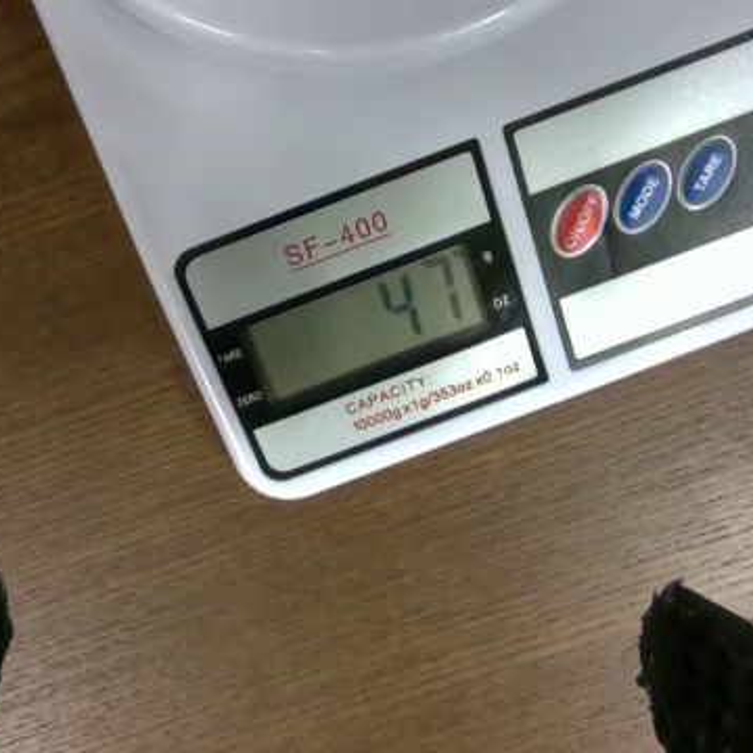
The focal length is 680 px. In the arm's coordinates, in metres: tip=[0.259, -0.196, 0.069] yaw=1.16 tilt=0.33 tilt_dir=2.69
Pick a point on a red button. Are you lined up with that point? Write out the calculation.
Red button: at (580, 216)
Where the gripper would land: (330, 488)
Gap right in the picture ≈ 0.054 m
Gap up in the picture ≈ 0.062 m
Picture right, in the arm's axes = (cos(yaw), sin(yaw)) = (cos(1.16), sin(1.16)) = (0.399, 0.917)
Picture up, in the arm's axes = (-sin(yaw), cos(yaw)) = (-0.917, 0.399)
Move = gap right · picture right + gap up · picture up = 0.054 · (0.399, 0.917) + 0.062 · (-0.917, 0.399) = (-0.035, 0.074) m
Goal = tip + move = (0.259, -0.196) + (-0.035, 0.074) = (0.224, -0.122) m
Distance to move = √((-0.035)² + 0.074²) = 0.082 m
Lined up (within 0.02 m)? 0.082 ≥ 0.02, so no
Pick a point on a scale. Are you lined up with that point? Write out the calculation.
Scale: at (473, 199)
Where the gripper would land: (330, 488)
Gap right in the picture ≈ 0.030 m
Gap up in the picture ≈ 0.066 m
Picture right, in the arm's axes = (cos(yaw), sin(yaw)) = (cos(1.16), sin(1.16)) = (0.399, 0.917)
Picture up, in the arm's axes = (-sin(yaw), cos(yaw)) = (-0.917, 0.399)
Move = gap right · picture right + gap up · picture up = 0.030 · (0.399, 0.917) + 0.066 · (-0.917, 0.399) = (-0.049, 0.054) m
Goal = tip + move = (0.259, -0.196) + (-0.049, 0.054) = (0.210, -0.142) m
Distance to move = √((-0.049)² + 0.054²) = 0.073 m
Lined up (within 0.02 m)? 0.073 ≥ 0.02, so no
